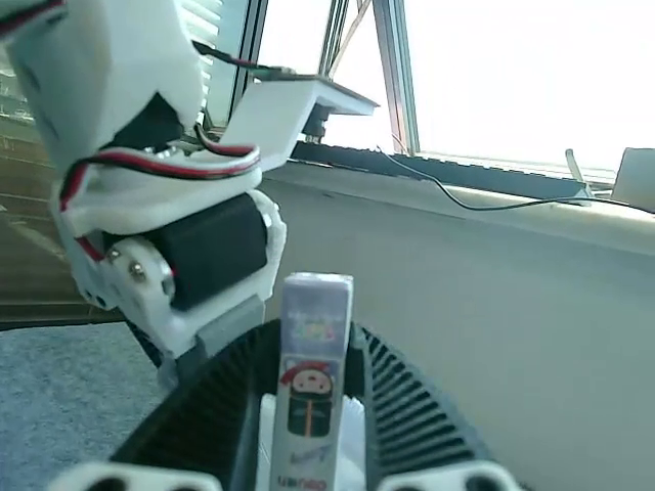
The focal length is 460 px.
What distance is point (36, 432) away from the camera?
38.3 cm

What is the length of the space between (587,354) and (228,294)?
38.0 cm

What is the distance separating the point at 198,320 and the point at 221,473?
0.069 metres

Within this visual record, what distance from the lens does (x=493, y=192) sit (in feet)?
1.461

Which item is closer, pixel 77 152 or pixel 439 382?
pixel 77 152

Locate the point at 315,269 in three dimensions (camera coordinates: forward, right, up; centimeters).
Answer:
(63.7, -3.2, -3.3)

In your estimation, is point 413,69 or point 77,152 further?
point 413,69

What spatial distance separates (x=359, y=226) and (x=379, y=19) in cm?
51.3

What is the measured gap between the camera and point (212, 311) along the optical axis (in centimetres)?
14.3

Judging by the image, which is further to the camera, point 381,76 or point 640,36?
point 381,76

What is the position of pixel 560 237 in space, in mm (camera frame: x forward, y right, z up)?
(425, 203, 8)

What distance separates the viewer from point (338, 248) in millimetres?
610

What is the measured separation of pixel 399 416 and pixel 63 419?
1.394 ft

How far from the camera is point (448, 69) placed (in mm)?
873

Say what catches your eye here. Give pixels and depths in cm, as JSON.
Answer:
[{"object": "small white block", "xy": [315, 339], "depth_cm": 11.3}]

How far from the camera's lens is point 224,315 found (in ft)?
0.484

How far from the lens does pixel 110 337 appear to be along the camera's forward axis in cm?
60.3

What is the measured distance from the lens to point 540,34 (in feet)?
2.470
